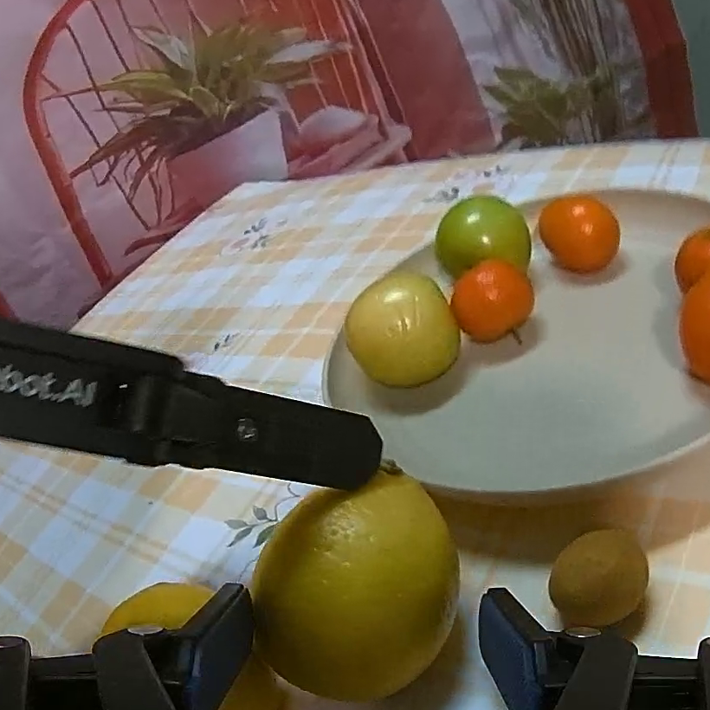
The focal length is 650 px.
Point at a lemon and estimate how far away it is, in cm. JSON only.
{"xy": [356, 578], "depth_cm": 12.8}
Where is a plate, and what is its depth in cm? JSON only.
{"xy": [577, 406], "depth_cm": 22.6}
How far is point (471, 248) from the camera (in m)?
0.28
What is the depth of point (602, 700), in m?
0.07
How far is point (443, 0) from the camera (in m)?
0.66
